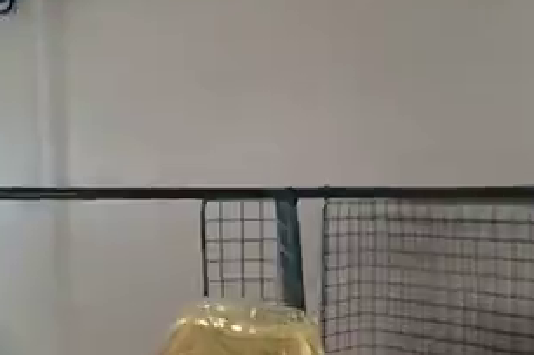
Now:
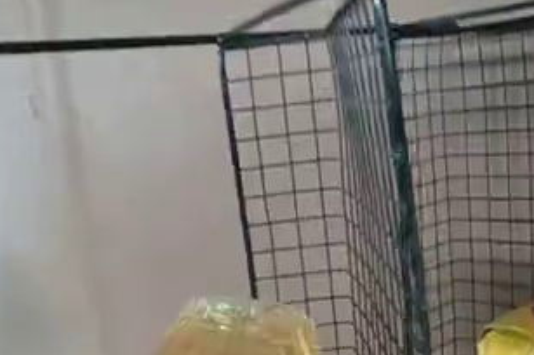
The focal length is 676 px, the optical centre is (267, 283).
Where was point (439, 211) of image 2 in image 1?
[352, 321]
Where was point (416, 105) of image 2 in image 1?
[338, 243]
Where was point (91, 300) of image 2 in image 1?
out of view
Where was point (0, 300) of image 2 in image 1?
out of view
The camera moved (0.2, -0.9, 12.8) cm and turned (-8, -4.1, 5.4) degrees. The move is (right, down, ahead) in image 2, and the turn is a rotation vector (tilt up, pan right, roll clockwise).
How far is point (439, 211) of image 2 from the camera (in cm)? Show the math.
Same point in image 1: (352, 321)
Lens distortion: small
With the camera's turn undone = (352, 321) rotated by (8, 4.1, -5.4) degrees = (401, 216)
Disparity in x = 401 - 439 = -38 px
Pixels from centre = 401 - 267 = 134 px
Depth = (focal length * move right - pixels from centre * move ahead) / disparity = (676 * 0.2 - 134 * 12.8) / (-38) = (135.2 - 1715.2) / (-38) = -1580 / (-38) = 41.6 cm
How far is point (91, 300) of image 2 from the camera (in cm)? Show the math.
Same point in image 1: out of view, so can't triangulate
Estimated depth ≈ 84.5 cm
